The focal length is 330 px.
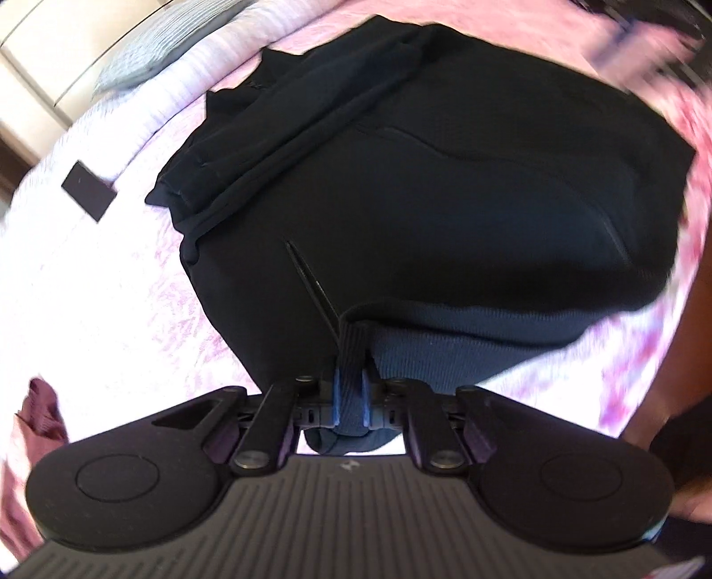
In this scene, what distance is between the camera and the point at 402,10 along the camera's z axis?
19.19 inches

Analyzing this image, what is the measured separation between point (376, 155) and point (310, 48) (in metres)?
0.365

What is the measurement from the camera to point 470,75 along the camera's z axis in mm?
318

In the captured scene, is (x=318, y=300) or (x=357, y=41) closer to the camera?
(x=318, y=300)

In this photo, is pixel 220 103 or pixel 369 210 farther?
pixel 220 103

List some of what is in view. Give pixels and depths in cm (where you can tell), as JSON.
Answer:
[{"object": "small black rectangle", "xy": [89, 189], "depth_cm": 47.0}, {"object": "pink-and-white bedspread", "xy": [111, 290], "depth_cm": 37.2}, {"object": "grey-blue pillow", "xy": [147, 49], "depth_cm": 49.3}, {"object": "dark navy sweatshirt", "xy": [445, 178]}]

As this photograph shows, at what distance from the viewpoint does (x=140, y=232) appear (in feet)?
1.324

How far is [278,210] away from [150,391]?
22.3 centimetres

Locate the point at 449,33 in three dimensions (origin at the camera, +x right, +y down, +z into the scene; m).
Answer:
(0.131, -0.360, 0.349)

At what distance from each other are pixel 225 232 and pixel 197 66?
48.9 centimetres

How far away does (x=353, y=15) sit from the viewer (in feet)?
1.767

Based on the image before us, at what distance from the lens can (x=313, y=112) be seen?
35.3 centimetres

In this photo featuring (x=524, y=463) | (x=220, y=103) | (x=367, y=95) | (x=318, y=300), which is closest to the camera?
(x=524, y=463)

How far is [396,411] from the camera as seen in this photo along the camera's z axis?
0.315 ft

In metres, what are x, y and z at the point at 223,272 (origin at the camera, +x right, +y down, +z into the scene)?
(-0.129, -0.017, 0.305)

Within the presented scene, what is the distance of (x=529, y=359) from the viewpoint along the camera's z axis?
17.8 centimetres

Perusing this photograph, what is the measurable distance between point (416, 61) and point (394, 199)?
0.232m

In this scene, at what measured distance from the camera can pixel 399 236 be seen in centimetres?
25.8
